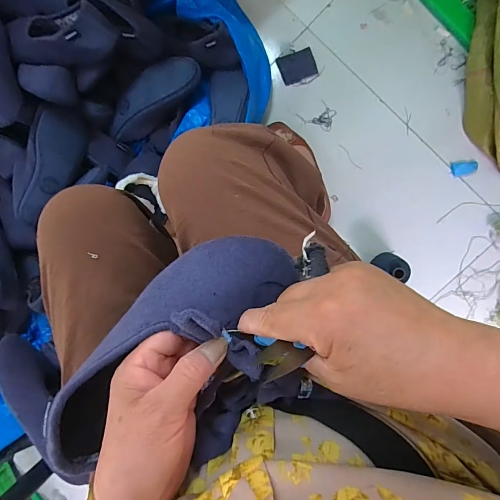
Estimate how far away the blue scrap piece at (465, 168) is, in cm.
72.7
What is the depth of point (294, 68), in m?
0.753
